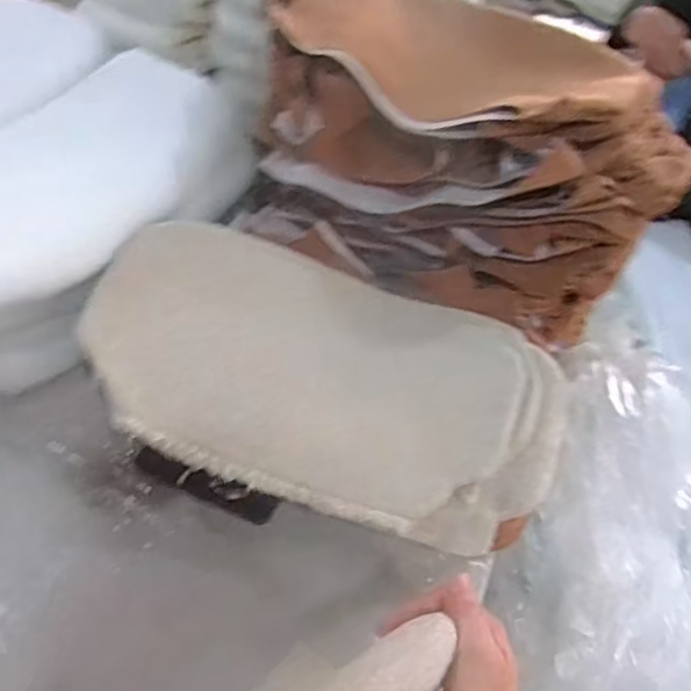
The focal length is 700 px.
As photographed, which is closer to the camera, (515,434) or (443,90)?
(515,434)

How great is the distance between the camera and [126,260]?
0.766 meters

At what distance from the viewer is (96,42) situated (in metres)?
1.002

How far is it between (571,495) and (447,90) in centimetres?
50.5

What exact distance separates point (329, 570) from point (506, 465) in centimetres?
21.2

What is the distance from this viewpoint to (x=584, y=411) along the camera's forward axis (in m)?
0.840

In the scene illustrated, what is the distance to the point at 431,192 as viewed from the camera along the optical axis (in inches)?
31.33

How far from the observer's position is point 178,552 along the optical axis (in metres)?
0.700

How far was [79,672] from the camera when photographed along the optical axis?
611 mm

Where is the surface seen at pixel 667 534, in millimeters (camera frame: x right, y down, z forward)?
(396, 233, 847)

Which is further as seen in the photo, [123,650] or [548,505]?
[548,505]

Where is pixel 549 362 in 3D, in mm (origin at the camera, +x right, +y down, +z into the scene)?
(221, 20, 758)

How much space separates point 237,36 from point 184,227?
41.4cm

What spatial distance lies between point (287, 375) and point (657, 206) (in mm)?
477

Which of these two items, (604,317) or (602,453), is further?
(604,317)

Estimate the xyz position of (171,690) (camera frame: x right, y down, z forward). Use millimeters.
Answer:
(-159, 316, 624)

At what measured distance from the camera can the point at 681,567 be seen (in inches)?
33.92

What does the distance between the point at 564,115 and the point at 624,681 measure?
634mm

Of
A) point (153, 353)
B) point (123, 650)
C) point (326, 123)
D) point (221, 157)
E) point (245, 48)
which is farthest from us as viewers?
point (245, 48)

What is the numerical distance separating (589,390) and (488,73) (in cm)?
40.0

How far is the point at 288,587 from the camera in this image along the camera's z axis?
2.290 ft

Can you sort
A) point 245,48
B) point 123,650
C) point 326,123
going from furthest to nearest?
point 245,48 > point 326,123 > point 123,650

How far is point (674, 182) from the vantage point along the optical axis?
0.801 m
